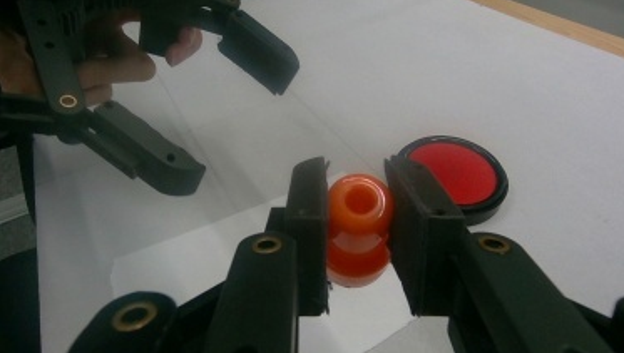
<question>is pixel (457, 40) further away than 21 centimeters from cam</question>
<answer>Yep.</answer>
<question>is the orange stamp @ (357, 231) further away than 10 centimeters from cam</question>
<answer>Nope.</answer>
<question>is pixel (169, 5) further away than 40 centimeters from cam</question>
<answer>Nope.</answer>
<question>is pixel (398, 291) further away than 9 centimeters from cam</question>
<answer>Yep.</answer>
